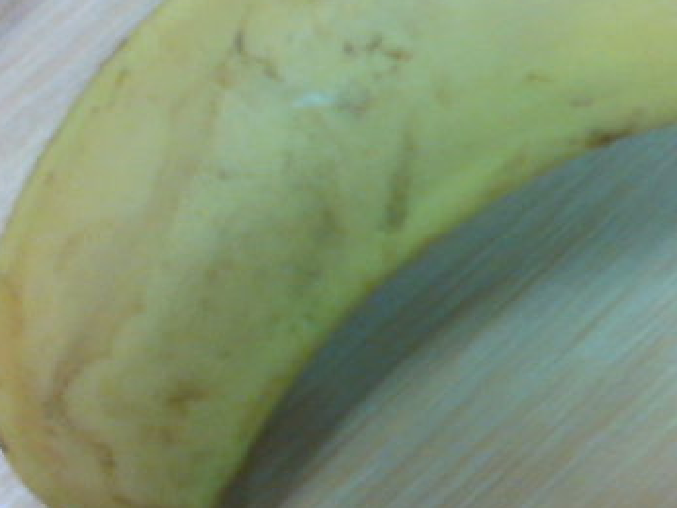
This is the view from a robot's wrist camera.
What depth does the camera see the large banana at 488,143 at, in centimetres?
11.7 centimetres
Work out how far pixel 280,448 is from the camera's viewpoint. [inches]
6.7 inches
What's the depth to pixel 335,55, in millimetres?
114 millimetres
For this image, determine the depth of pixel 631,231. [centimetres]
17.1 centimetres
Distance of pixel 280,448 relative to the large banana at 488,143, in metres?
0.069 metres
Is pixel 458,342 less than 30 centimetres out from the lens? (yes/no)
yes
